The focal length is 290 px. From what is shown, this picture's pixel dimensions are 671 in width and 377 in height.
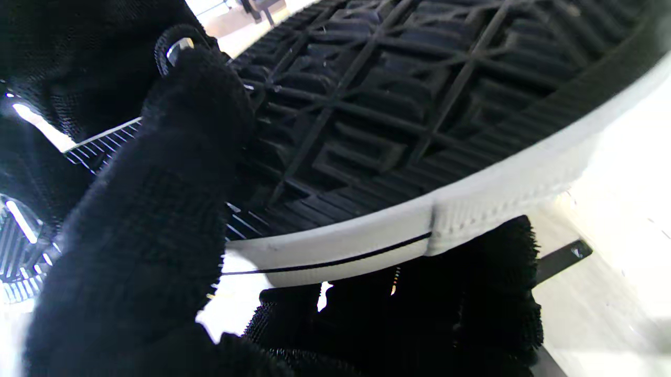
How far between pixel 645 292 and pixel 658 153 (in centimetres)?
11.6

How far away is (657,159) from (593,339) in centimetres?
21.7

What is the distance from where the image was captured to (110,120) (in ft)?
0.445

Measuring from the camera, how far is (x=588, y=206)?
0.719ft

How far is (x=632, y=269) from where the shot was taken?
0.207m

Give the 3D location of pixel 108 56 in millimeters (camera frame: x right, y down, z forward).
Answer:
(-92, -60, 119)

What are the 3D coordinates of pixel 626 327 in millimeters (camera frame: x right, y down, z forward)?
(253, 108, 237)

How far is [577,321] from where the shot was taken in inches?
11.57

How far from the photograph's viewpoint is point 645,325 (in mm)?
219

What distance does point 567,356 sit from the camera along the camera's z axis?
0.336 m

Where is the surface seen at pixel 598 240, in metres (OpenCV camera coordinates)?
(0.215, 0.032, 0.225)

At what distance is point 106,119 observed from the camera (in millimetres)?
135

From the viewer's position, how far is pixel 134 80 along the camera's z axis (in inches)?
5.07

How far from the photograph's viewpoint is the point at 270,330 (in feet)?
0.353

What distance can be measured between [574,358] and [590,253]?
175 mm
